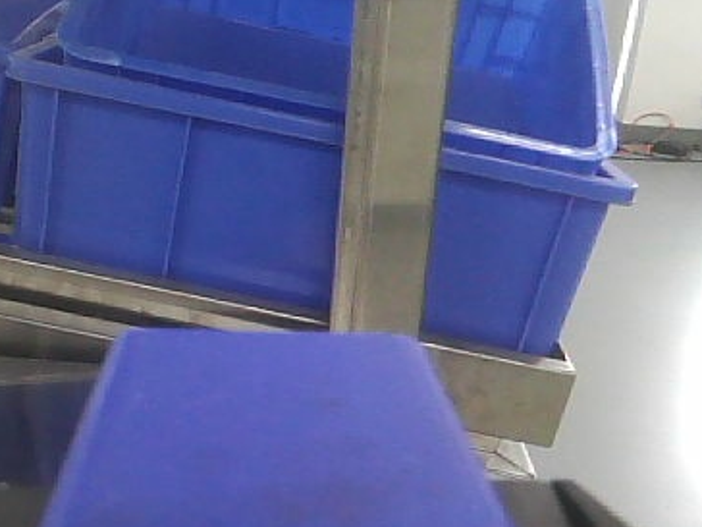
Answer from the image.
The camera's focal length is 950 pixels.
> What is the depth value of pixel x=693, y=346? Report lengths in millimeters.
2625 mm.
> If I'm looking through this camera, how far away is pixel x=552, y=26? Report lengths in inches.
38.0 in.
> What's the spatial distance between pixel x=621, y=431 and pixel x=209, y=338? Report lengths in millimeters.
2173 mm.
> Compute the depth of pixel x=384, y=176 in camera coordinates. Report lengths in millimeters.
662 mm.
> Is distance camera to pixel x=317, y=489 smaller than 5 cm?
No.
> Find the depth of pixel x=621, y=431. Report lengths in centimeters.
216.5 cm.
